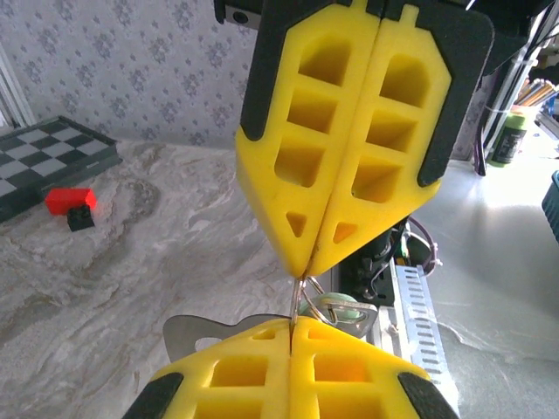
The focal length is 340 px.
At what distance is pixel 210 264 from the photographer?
0.471m

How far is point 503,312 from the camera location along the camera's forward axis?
0.433 meters

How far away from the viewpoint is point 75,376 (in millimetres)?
347

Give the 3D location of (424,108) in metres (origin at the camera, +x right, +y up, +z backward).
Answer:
(0.033, 0.024, -0.080)

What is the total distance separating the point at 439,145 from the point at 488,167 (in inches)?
28.96

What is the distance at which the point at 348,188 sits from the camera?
0.082 metres

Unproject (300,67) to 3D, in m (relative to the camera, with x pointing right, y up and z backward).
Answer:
(0.004, 0.033, -0.080)

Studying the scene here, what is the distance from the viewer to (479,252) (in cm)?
51.4

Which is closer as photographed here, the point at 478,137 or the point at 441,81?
the point at 441,81

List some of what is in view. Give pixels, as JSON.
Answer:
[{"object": "keyring", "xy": [299, 301]}]

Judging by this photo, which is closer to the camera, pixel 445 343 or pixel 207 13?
pixel 445 343

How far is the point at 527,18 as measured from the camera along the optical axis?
103 mm

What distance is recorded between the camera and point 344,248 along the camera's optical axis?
3.38 inches

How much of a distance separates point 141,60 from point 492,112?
69.4 cm

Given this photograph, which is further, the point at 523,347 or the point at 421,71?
the point at 523,347

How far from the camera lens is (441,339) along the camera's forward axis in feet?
1.313

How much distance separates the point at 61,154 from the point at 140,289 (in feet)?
1.050

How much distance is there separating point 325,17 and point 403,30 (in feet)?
0.058
